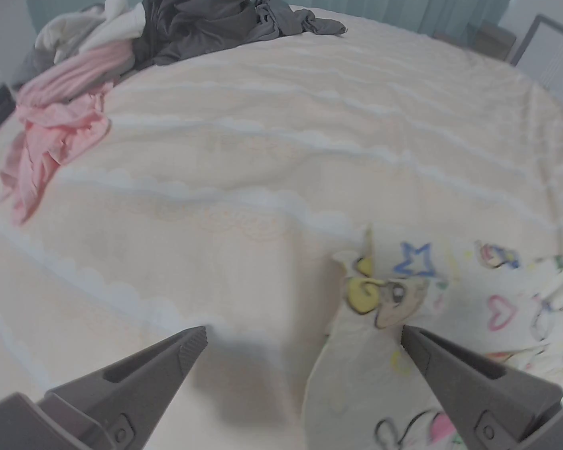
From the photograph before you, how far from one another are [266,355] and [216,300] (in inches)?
1.47

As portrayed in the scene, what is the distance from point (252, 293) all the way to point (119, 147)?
0.18 m

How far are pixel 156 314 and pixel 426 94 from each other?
1.264 ft

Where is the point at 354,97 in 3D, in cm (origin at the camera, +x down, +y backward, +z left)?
(-14.3, -19.9, -7.8)

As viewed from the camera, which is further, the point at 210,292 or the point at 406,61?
the point at 406,61

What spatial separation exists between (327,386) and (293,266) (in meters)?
0.06

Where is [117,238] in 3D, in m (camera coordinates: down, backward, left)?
(0.008, -0.117, 0.108)

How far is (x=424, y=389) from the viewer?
0.08 m

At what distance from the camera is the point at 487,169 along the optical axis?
15.7cm

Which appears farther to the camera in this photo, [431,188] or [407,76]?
[407,76]

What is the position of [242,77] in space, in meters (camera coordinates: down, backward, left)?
(-0.177, -0.217, 0.050)

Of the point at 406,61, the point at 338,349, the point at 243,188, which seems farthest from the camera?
the point at 406,61

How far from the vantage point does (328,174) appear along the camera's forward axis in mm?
141

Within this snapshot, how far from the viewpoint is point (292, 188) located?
13.5cm

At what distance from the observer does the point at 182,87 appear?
0.21m

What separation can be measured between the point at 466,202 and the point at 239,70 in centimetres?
29.5

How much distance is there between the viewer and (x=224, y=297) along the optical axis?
10.2 cm

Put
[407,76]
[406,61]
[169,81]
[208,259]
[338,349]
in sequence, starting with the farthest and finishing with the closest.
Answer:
[406,61] > [407,76] > [169,81] > [208,259] > [338,349]

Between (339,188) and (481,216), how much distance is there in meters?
0.13

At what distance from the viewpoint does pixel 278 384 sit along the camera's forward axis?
3.26 inches

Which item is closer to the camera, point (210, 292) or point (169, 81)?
point (210, 292)

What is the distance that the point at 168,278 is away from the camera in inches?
4.18

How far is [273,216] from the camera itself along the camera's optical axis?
0.408ft
